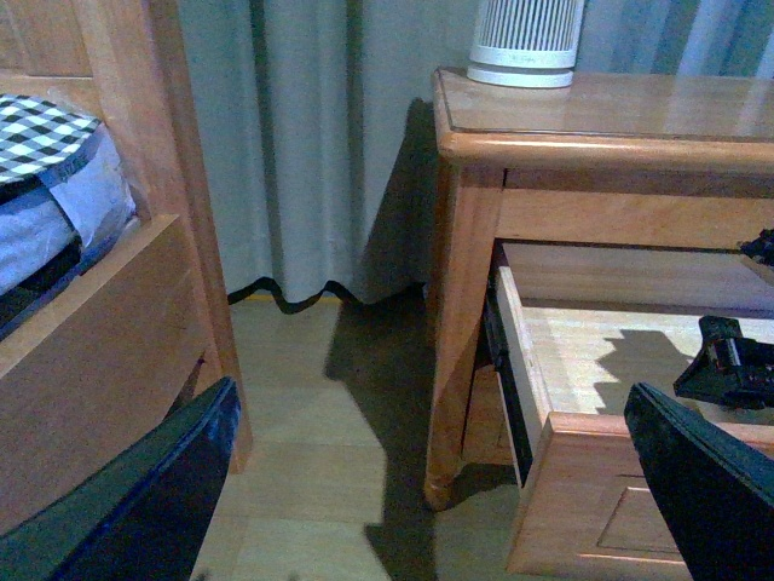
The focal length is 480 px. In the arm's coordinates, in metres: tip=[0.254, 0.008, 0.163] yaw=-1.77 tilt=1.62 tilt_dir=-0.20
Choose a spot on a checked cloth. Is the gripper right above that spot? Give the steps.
Checked cloth: pixel (42, 127)
Going straight down, the gripper lands: below the picture
Gap right in the picture ~ -0.280 m
Gap up in the picture ~ 0.315 m
Picture right, in the arm's axes = (cos(yaw), sin(yaw)) = (cos(-1.77), sin(-1.77)) = (-0.198, -0.980)
Picture up, in the arm's axes = (-sin(yaw), cos(yaw)) = (0.980, -0.198)
Move = gap right * picture right + gap up * picture up = -0.280 * (-0.198, -0.980) + 0.315 * (0.980, -0.198) = (0.364, 0.212) m
Goal = tip + move = (0.254, 0.008) + (0.364, 0.212) = (0.618, 0.220) m
Length of the move = sqrt(0.364**2 + 0.212**2) = 0.421 m
Lined up (within 0.02 m)? 0.421 >= 0.02, so no
